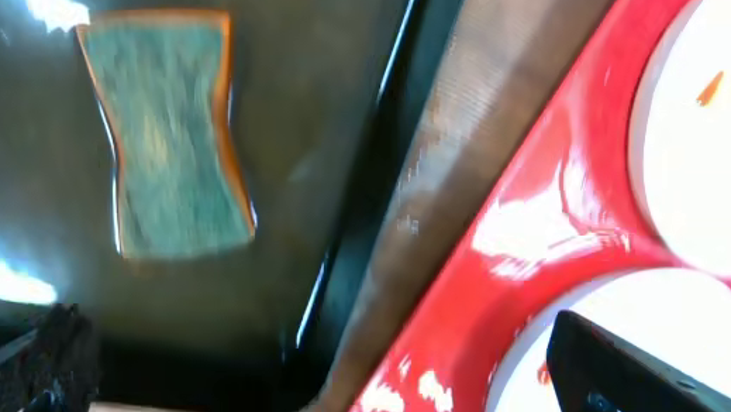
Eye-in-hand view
Query: Depth estimate for the red tray located at (564, 186), please. Answer in mm. Number only.
Result: 247
Query: how much do we shift the wrist sideways to center the fingers on the red tray located at (564, 186)
Answer in mm.
Result: right by 131
